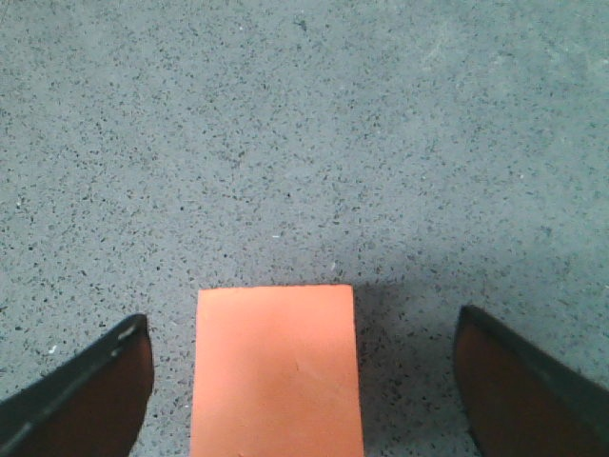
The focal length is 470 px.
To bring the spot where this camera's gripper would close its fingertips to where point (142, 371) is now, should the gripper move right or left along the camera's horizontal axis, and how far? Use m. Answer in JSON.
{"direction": "left", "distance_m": 0.038}

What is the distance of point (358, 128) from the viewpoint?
0.287 meters

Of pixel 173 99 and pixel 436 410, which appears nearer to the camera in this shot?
pixel 436 410

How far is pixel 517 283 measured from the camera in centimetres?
24.5

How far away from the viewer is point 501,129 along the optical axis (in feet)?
0.941

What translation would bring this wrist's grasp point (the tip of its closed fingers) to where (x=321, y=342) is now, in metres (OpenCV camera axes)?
(0.004, 0.014, 0.055)

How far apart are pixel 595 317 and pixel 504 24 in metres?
0.203

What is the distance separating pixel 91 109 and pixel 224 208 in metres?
0.109

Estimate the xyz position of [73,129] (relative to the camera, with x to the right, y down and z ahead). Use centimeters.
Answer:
(-13.7, -5.3, 28.5)

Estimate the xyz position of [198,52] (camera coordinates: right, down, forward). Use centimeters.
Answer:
(-6.8, -10.9, 31.3)

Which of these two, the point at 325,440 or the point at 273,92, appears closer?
the point at 325,440

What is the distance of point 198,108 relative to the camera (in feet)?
0.962

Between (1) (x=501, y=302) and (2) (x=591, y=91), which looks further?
(2) (x=591, y=91)

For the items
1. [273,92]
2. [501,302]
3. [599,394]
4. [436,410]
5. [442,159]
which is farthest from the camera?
[273,92]

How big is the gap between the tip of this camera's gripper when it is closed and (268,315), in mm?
61

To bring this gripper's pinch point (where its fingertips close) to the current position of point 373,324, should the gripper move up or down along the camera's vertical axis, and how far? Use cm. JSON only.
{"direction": "down", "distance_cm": 2.2}

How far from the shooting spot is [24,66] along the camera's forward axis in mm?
307

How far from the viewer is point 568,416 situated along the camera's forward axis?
0.071 meters

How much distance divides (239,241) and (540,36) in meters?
0.247

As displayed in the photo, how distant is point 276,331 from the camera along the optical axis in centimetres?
17.3

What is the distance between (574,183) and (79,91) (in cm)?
30.3

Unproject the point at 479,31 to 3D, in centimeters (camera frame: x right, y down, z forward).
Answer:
(12.1, -12.6, 32.2)

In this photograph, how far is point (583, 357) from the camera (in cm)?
22.9

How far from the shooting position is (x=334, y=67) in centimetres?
30.8

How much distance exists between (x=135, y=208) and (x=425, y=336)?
0.556 feet

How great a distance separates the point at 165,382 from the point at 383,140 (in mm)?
179

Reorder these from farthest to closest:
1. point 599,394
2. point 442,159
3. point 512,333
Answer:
1. point 442,159
2. point 512,333
3. point 599,394
